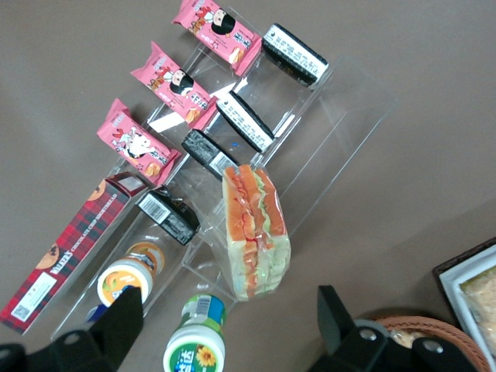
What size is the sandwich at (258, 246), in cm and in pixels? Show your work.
Actual size ≈ 12.9 cm
Edge pixels: (246, 165), (265, 292)
Size in the image = √((265 − 246)² + (292 − 165)²) = 128 px
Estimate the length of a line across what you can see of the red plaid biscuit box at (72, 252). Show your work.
Actual size ≈ 3.9 cm
Edge pixels: (57, 239), (81, 260)
Size in the image = √((81 − 57)² + (260 − 239)²) = 32 px
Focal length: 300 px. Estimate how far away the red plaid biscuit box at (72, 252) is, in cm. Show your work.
Depth = focal length × actual size / size in the image = 300 × 3.9 / 32 = 36.6 cm
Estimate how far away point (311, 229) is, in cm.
49.1
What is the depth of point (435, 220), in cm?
49.3
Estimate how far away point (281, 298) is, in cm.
50.6
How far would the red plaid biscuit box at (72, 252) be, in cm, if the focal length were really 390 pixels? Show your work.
Depth = focal length × actual size / size in the image = 390 × 3.9 / 32 = 47.5 cm
